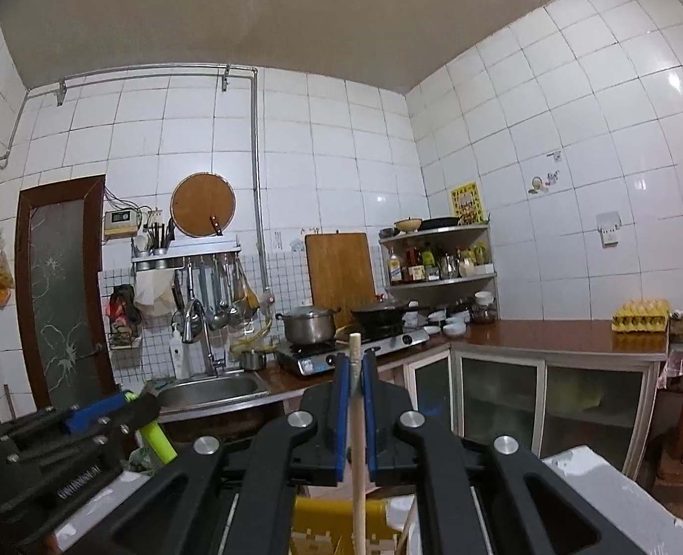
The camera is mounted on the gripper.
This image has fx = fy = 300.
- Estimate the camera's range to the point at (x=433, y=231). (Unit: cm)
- 180.1 centimetres
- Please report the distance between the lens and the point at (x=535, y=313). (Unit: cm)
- 157.8 centimetres
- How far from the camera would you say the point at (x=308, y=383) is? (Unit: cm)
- 116.2 centimetres
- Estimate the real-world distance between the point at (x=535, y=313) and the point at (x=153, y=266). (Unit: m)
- 2.139 metres
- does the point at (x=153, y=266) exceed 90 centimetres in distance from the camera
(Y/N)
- Y
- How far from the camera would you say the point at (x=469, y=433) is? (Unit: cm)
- 144.1 centimetres
